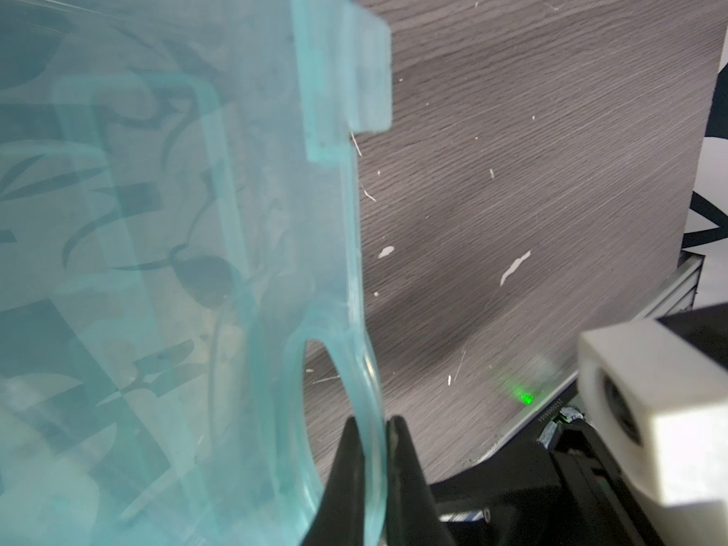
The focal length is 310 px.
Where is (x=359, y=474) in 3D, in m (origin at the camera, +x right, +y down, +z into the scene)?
(-0.001, 0.044, 0.073)

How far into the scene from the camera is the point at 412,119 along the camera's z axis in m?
0.148

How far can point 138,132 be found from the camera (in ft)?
0.327

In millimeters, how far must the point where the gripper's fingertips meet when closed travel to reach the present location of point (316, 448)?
104

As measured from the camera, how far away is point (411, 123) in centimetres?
14.8

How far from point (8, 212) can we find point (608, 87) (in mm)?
327

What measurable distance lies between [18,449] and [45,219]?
8.0cm

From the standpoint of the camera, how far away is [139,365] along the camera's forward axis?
0.123m

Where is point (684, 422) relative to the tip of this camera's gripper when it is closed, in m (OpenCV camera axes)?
(0.062, -0.021, -0.036)

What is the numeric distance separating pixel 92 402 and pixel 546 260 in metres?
0.283

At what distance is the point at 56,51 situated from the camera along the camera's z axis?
8.5cm

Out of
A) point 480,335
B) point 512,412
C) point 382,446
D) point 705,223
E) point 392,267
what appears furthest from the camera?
point 705,223

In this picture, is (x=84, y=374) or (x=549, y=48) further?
(x=549, y=48)

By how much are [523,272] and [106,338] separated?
24.8cm

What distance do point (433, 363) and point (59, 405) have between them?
0.189 metres

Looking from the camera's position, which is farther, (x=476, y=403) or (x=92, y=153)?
(x=476, y=403)

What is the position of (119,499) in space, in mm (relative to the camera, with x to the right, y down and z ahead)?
(-105, 90, 133)

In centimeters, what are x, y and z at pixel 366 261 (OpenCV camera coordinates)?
(0.1, -0.6, 16.0)

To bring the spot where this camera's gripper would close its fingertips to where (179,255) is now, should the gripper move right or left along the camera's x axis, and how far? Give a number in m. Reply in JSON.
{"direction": "left", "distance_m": 0.071}

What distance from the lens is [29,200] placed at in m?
0.094

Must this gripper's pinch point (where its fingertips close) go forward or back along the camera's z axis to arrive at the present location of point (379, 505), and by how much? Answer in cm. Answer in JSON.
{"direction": "back", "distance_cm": 3.0}

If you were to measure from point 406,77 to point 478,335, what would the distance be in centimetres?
16.9

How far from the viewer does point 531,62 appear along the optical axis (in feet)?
0.566

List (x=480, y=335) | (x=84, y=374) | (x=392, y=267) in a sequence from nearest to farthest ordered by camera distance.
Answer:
(x=84, y=374)
(x=392, y=267)
(x=480, y=335)

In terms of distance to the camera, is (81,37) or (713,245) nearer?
(81,37)

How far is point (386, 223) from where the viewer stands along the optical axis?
0.522 ft

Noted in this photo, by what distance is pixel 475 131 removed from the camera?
168 mm
